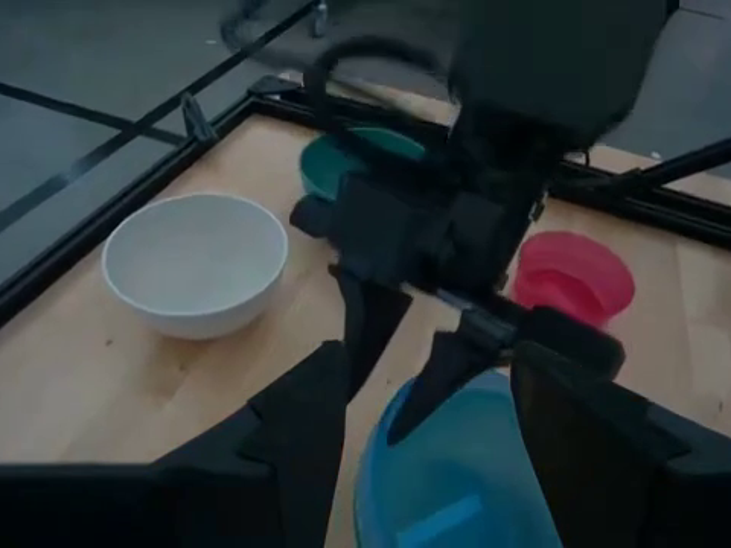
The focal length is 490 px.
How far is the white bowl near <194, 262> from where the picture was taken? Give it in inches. Around 19.1 in.
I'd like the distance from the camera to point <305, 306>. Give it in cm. Its depth is about 48.2 cm.
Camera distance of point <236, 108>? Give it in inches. Somewhere near 27.9 in.
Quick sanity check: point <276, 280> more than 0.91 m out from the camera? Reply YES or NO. NO
